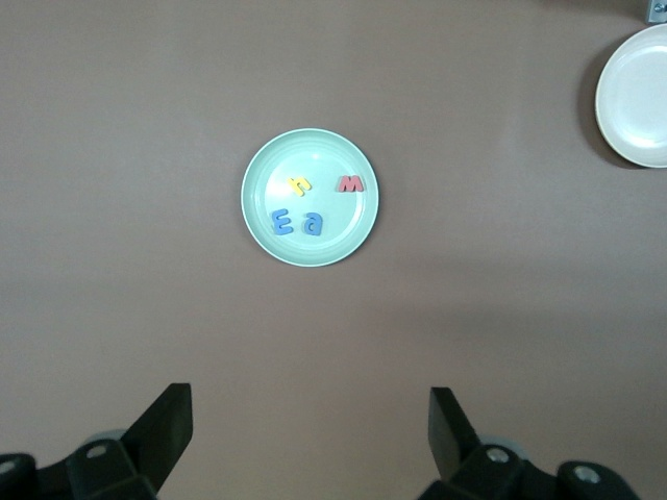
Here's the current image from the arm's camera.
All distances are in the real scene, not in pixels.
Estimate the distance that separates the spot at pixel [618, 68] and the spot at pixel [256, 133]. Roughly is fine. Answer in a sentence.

The distance from the spot at pixel [618, 68] to the spot at pixel [256, 133] is 21 inches.

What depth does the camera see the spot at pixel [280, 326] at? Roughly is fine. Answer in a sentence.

Judging by eye, the spot at pixel [280, 326] is 25 inches from the camera.

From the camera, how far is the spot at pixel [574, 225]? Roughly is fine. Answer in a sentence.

The spot at pixel [574, 225] appears at a camera distance of 24 inches.

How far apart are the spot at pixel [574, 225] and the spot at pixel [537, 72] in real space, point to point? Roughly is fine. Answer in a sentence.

The distance from the spot at pixel [574, 225] to the spot at pixel [537, 72] is 9 inches.

